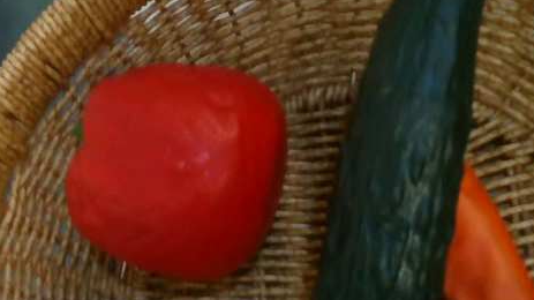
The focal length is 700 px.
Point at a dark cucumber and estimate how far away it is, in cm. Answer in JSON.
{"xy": [393, 203], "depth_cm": 19.0}
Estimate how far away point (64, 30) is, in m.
0.237
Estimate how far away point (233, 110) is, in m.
0.213
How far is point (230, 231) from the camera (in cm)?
21.6
